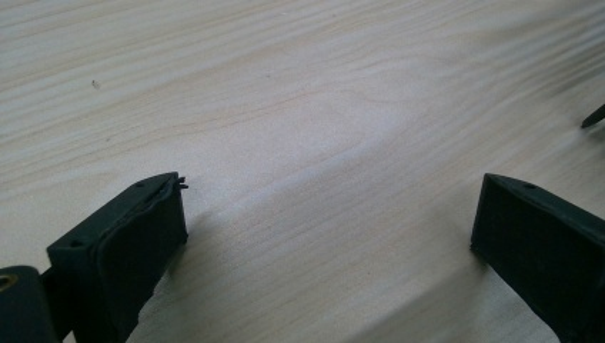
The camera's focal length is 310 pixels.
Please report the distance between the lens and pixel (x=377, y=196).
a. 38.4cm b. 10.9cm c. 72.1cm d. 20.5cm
b.

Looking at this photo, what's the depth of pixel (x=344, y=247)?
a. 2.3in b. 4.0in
b.

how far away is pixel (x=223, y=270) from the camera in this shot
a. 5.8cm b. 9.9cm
b.

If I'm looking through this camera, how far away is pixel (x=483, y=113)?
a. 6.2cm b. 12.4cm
b.

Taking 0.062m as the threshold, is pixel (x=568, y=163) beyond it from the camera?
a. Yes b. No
a.

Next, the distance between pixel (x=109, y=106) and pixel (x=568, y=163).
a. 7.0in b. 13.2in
a.

